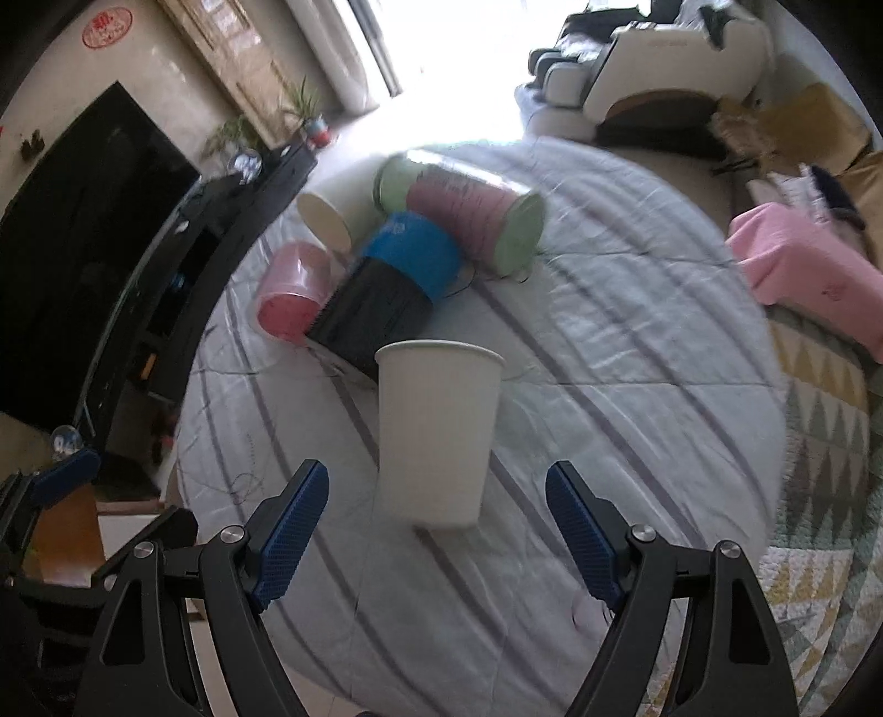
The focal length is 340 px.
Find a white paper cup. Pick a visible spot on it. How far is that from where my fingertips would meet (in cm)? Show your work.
Where the fingertips would meet: at (438, 471), depth ~ 12.9 cm
White paper cup: at (435, 431), depth ~ 16.0 cm
Ahead = object depth - fingertip depth = 16.0 - 12.9 = 3.1 cm
Right of the fingertips ~ -0.1 cm
Down from the fingertips ~ -1.1 cm
Distance = sqrt(ahead**2 + right**2 + down**2) = sqrt(3.1**2 + (-0.1)**2 + (-1.1)**2) = 3.3 cm
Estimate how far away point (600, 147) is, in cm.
121.7
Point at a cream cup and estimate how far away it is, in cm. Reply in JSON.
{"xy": [326, 220], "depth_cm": 25.7}
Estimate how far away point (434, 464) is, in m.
0.158
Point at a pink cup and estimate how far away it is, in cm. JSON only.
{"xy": [292, 295], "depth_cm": 22.1}
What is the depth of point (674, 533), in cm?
15.1
